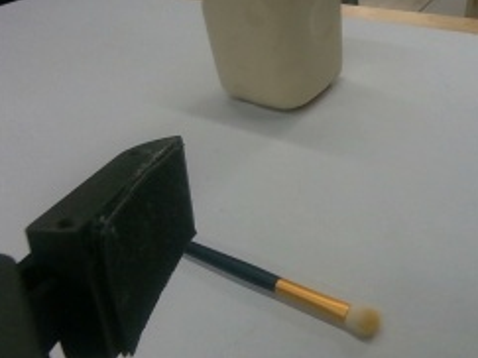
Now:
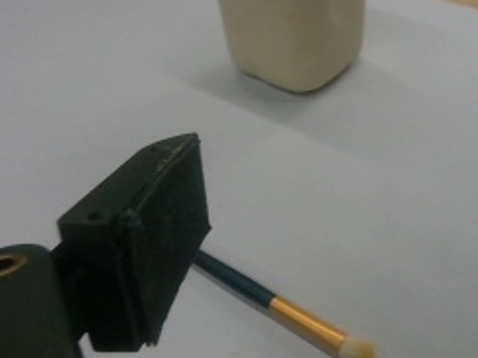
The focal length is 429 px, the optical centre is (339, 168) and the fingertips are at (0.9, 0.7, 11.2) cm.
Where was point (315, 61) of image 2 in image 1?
[299, 78]
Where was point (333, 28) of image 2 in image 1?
[313, 47]
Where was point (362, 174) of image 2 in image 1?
[353, 172]
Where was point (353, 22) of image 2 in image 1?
[332, 42]
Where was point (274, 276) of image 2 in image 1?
[276, 263]
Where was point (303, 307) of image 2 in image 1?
[308, 285]
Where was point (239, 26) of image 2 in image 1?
[227, 52]
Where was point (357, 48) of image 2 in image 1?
[337, 68]
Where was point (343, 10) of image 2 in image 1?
[321, 29]
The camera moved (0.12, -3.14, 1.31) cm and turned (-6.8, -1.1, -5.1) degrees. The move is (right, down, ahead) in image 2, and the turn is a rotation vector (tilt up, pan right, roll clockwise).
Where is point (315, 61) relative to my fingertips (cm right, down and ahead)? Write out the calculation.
Match in image 1: (299, 78)
Lens distortion: small
With the camera's turn undone = (299, 78) rotated by (6.8, 1.1, 5.1) degrees = (317, 20)
Disparity in y = 20 - 61 = -41 px
Pixels from centre = 20 - 168 = -148 px
Depth = (focal length · move down - pixels from centre · move ahead) / disparity = (429 · (-3.14) - (-148) · 1.31) / (-41) = (-1347.06 - (-193.88)) / (-41) = -1153.18 / (-41) = 28.1 cm
Right of the camera = (x - centre x) · depth / focal length = (315 - 339) · 28.1 / 429 = -1.6 cm
Down from the camera = (y - centre y) · depth / focal length = (61 - 168) · 28.1 / 429 = -7.0 cm
From the fingertips = (right, down, depth) - fingertips = (-1.6, -7.0, 28.1) - (0.9, 0.7, 11.2) = (-2.5, -7.7, 16.9) cm
Would the fingertips close on that exact spot? no
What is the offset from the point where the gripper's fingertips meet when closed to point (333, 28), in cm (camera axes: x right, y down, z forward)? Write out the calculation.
Match in image 1: (313, 47)
Lens distortion: small
With the camera's turn undone = (313, 47) rotated by (6.8, 1.1, 5.1) degrees = (334, -12)
Disparity in y = -12 - 28 = -40 px
Pixels from centre = -12 - 168 = -180 px
Depth = (focal length · move down - pixels from centre · move ahead) / disparity = (429 · (-3.14) - (-180) · 1.31) / (-40) = (-1347.06 - (-235.8)) / (-40) = -1111.26 / (-40) = 27.8 cm
Right of the camera = (x - centre x) · depth / focal length = (333 - 339) · 27.8 / 429 = -0.4 cm
Down from the camera = (y - centre y) · depth / focal length = (28 - 168) · 27.8 / 429 = -9.1 cm
From the fingertips = (right, down, depth) - fingertips = (-0.4, -9.1, 27.8) - (0.9, 0.7, 11.2) = (-1.3, -9.8, 16.6) cm
Would the fingertips close on that exact spot? no
